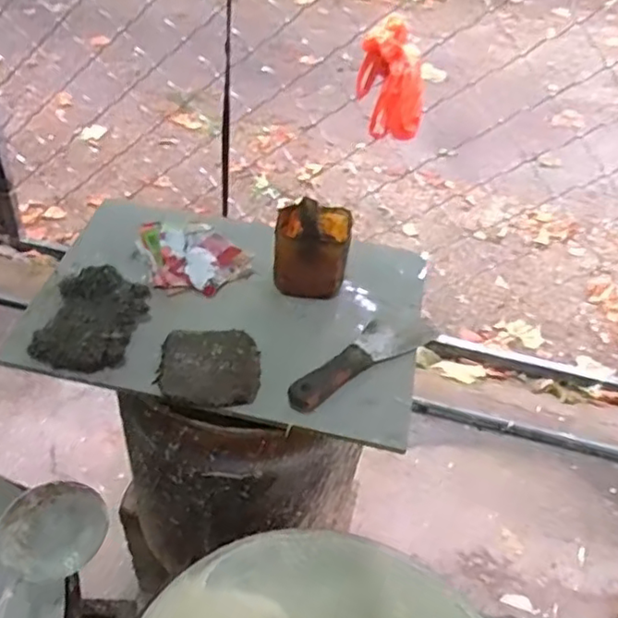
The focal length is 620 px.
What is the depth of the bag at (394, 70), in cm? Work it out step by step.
Opposite edges: (392, 15), (386, 136)
True size ≈ 32.3 cm
Size in the image = √((392 − 386)² + (136 − 15)²) = 121 px
Depth = focal length × true size ÷ size in the image = 620 × 32.3 ÷ 121 = 165.5 cm
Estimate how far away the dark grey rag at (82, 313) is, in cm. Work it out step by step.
Opposite edges: (114, 267), (60, 369)
True size ≈ 14.1 cm
Size in the image = √((114 − 60)² + (369 − 267)²) = 115 px
Depth = focal length × true size ÷ size in the image = 620 × 14.1 ÷ 115 = 76.0 cm
